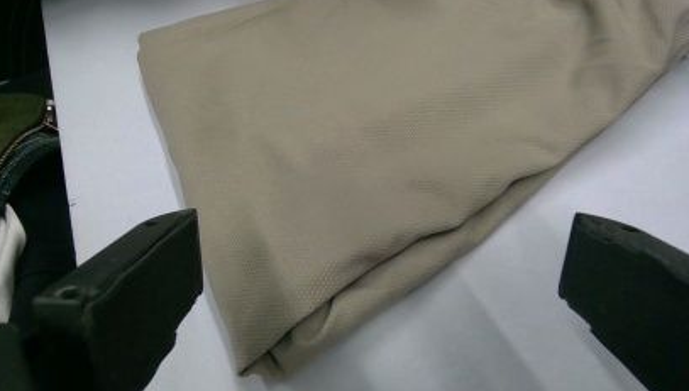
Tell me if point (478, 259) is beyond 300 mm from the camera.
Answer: no
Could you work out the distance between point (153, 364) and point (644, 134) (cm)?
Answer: approximately 18.8 cm
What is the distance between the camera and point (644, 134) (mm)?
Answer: approximately 151 mm
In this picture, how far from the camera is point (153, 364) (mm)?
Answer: approximately 66 mm
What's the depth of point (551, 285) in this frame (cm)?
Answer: approximately 12.2 cm
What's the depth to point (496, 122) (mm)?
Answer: approximately 149 mm
